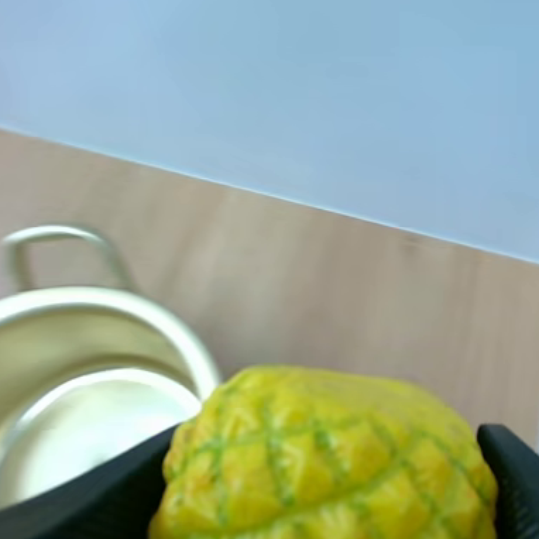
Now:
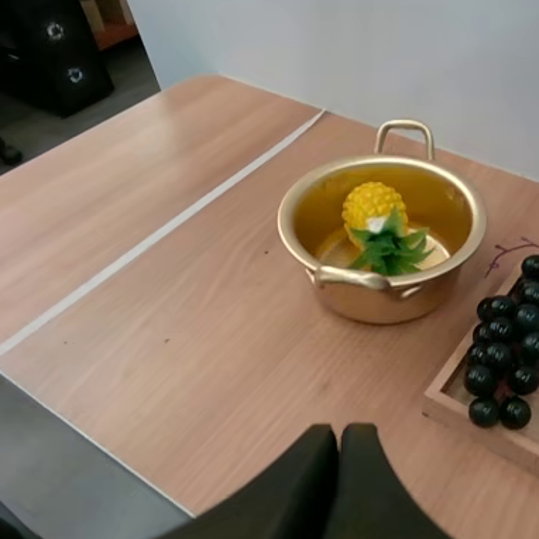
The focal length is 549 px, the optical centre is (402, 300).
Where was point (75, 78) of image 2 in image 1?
out of view
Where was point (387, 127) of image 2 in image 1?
[18, 241]
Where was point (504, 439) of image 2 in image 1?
out of view
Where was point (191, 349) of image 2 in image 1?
out of view
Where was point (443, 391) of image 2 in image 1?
out of view
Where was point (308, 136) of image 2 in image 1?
out of view
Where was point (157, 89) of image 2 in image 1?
out of view
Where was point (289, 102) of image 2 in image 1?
out of view
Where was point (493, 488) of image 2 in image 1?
out of view
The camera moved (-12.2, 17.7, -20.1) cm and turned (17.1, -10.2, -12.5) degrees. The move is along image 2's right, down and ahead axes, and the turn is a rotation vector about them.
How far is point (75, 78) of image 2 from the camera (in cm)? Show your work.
Match in image 1: out of view, so can't triangulate
Depth ~ 213.5 cm
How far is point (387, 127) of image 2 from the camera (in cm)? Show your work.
Match in image 1: (18, 241)
Lens distortion: too large to triangulate
Depth ~ 49.5 cm
